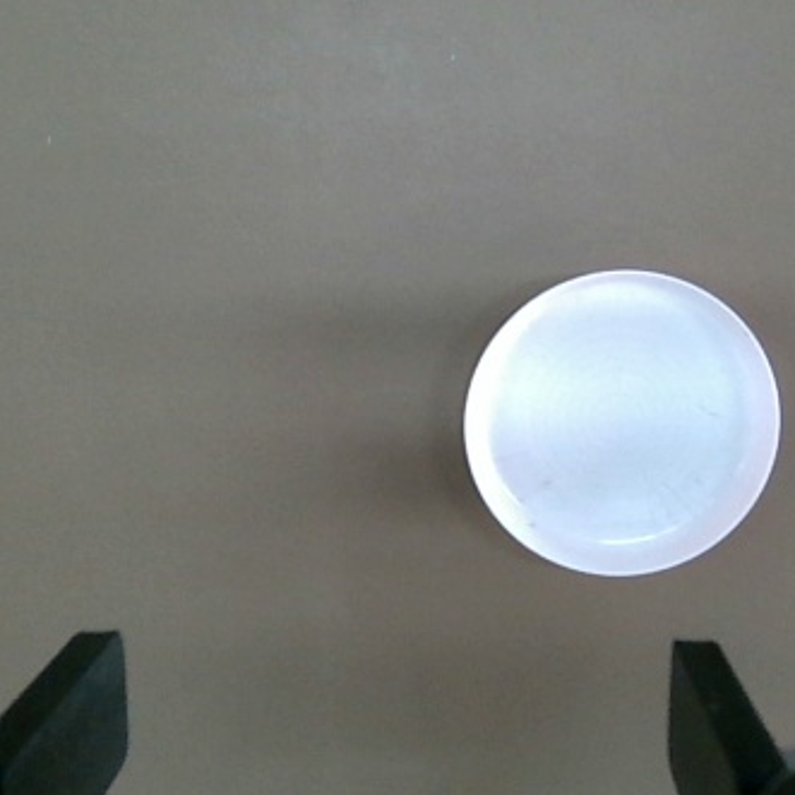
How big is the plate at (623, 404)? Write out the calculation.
True size ≈ 18.6 cm
Edge pixels: (511, 533), (732, 312)
Size in the image = √((732 - 511)² + (533 - 312)²) = 313 px
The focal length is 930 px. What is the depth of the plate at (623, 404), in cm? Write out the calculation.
Depth = focal length × true size / size in the image = 930 × 18.6 / 313 = 55.3 cm
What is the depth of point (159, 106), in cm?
54.1
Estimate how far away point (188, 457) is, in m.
0.572
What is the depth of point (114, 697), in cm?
14.5
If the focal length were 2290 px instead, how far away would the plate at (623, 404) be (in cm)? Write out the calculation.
Depth = focal length × true size / size in the image = 2290 × 18.6 / 313 = 136.1 cm
